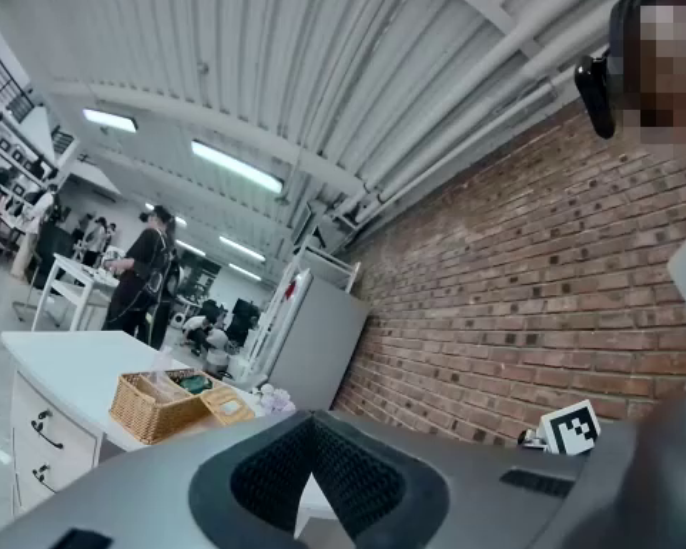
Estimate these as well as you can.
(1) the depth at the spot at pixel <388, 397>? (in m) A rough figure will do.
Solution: 1.05
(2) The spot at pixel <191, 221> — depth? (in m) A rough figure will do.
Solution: 4.09
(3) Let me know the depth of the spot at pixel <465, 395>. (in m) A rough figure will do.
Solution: 0.72
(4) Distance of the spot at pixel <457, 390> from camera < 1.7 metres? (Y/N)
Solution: Y
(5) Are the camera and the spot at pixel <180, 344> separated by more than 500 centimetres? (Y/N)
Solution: N
